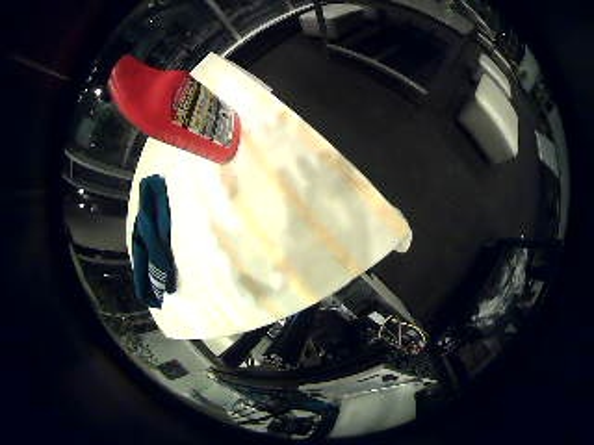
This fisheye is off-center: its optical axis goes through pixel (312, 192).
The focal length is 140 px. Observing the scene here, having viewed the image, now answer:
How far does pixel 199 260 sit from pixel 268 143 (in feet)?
0.809

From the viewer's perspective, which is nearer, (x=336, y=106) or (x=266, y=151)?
(x=266, y=151)

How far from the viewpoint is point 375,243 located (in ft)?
0.452

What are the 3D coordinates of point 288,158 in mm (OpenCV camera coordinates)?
(-35, -35, 177)

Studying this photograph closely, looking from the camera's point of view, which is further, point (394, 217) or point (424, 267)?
point (424, 267)

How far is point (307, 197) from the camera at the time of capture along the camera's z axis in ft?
0.535

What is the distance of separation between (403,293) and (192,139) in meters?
1.131

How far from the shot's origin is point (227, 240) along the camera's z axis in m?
0.179

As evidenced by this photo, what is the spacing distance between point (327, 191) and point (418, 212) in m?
0.811

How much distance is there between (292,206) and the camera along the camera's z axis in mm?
165

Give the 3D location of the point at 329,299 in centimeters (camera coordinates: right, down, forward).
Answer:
(4.9, 40.9, 41.2)

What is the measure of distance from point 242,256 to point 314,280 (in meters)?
0.106

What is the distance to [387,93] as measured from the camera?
84.4 centimetres

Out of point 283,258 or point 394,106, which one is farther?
point 394,106

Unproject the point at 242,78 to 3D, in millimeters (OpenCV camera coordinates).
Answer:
(-168, -245, 246)

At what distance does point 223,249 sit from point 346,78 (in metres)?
1.268

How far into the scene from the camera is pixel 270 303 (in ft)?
0.492

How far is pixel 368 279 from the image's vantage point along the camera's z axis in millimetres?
465

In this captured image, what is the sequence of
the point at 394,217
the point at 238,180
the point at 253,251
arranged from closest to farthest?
the point at 394,217 < the point at 253,251 < the point at 238,180

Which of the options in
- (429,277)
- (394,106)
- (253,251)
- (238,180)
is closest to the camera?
(253,251)

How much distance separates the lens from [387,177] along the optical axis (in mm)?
764

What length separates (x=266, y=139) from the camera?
0.191 metres
